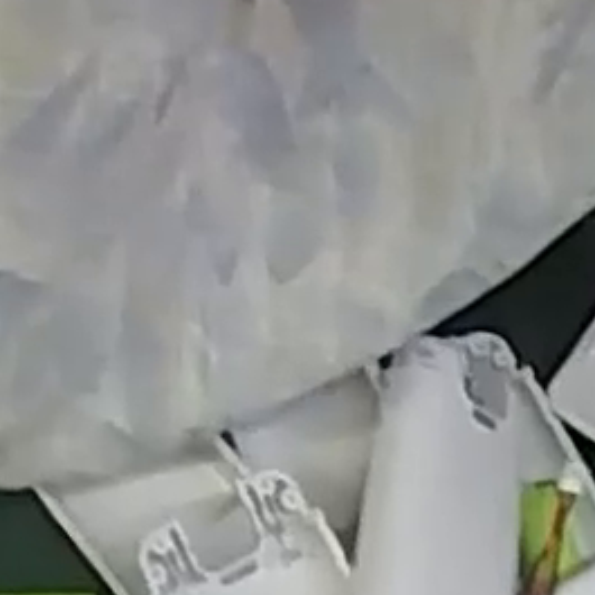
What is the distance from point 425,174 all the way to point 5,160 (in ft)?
0.26

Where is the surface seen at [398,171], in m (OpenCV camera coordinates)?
(0.019, -0.024, 0.285)

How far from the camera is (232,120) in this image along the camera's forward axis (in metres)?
0.29

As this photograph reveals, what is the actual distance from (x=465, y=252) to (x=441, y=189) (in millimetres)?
12

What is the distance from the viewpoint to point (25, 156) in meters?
0.26

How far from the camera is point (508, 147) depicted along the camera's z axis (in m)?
0.26

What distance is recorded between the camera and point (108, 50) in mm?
246

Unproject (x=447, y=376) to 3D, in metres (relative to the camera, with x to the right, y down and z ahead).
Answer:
(0.037, 0.019, 0.373)

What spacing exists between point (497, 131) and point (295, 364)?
0.07 meters

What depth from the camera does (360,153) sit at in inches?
11.38

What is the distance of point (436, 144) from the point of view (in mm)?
275

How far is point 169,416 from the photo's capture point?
1.058 ft

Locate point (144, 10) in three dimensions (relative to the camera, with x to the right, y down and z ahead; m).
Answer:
(-0.025, -0.048, 0.244)

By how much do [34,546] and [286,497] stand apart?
2.93 inches

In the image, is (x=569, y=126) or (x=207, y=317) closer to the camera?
(x=569, y=126)

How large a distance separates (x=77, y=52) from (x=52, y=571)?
176 mm

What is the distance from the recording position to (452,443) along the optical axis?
0.37m

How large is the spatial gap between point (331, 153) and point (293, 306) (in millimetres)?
34

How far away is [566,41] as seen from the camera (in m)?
0.25
